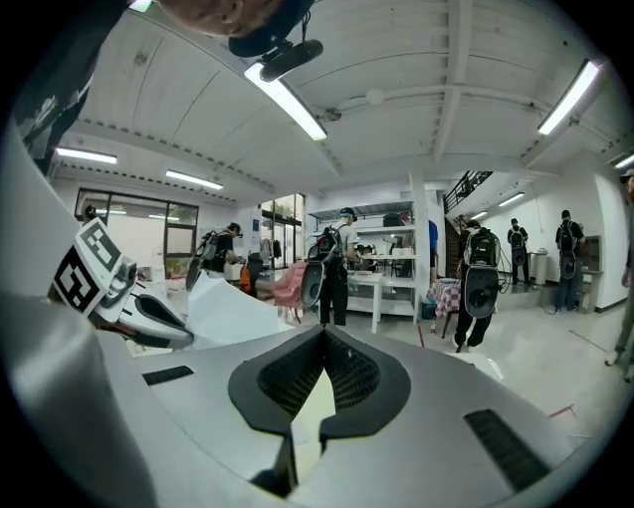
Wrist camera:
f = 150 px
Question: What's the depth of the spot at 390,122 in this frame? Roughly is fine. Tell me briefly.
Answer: Around 153 cm.

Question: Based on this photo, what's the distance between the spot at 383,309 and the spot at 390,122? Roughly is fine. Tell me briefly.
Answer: 279 cm

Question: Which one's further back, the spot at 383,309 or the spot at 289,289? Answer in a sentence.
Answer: The spot at 289,289 is the more distant one.

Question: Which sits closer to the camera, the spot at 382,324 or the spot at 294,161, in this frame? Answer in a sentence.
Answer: The spot at 382,324 is in front.

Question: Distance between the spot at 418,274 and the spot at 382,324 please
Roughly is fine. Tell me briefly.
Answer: Around 95 cm.

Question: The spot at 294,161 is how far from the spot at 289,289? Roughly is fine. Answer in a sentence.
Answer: It comes to 243 cm.

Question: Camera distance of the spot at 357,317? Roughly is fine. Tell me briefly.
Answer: Roughly 233 cm.

